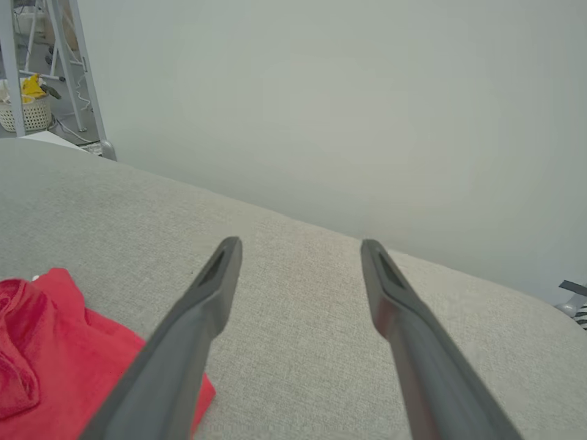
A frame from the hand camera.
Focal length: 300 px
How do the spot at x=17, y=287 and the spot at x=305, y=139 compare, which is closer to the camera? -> spot at x=17, y=287
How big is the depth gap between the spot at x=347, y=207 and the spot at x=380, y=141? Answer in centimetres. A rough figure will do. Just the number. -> 10
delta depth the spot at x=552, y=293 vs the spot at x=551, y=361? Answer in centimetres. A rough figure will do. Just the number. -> 26
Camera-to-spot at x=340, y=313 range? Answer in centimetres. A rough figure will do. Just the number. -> 33
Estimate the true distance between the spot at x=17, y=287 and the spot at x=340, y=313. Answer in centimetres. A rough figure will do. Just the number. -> 30
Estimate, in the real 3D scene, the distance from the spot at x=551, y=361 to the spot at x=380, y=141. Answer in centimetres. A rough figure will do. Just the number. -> 41
